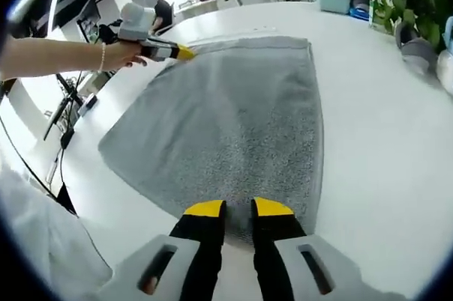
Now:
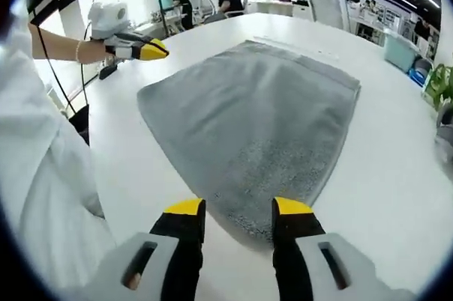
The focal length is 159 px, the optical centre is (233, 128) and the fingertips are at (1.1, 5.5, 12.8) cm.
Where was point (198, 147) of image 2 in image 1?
[174, 176]
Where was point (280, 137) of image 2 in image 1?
[253, 127]
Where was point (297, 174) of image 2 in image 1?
[289, 156]
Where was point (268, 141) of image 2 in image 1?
[243, 138]
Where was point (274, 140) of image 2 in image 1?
[248, 133]
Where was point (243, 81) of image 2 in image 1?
[192, 88]
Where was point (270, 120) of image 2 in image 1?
[235, 115]
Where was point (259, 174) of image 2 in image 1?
[249, 176]
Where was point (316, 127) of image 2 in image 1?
[284, 100]
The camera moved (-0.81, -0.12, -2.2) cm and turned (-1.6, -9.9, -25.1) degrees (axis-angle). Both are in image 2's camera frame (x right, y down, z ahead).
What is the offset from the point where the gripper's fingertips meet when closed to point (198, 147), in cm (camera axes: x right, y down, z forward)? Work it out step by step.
In image 1: (174, 176)
Lens distortion: small
With the camera's turn undone = (174, 176) rotated by (1.6, 9.9, 25.1) degrees = (190, 147)
Shift in x = 190 - 198 = -8 px, too small to triangulate
Estimated depth ≈ 18.9 cm
Right of the camera = (x - centre x) · depth / focal length = (198 - 233) · 18.9 / 159 = -4.2 cm
Down from the camera = (y - centre y) · depth / focal length = (147 - 128) · 18.9 / 159 = 2.3 cm
From the fingertips = (right, down, depth) - fingertips = (-4.2, 2.3, 18.9) - (1.1, 5.5, 12.8) = (-5.3, -3.2, 6.1) cm
Is that point where the fingertips would close? no
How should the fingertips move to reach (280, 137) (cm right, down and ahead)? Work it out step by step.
In image 1: (253, 127)
Lens distortion: small
With the camera's turn undone = (253, 127) rotated by (1.6, 9.9, 25.1) degrees = (280, 138)
Shift in y = 138 - 137 = 1 px, too small to triangulate
Estimated depth ≈ 18.5 cm
Right of the camera ≈ 5.7 cm
Down from the camera ≈ 1.0 cm
From the fingertips = (right, down, depth) - fingertips = (5.7, 1.0, 18.5) - (1.1, 5.5, 12.8) = (4.6, -4.5, 5.7) cm
Is that point where the fingertips would close? no
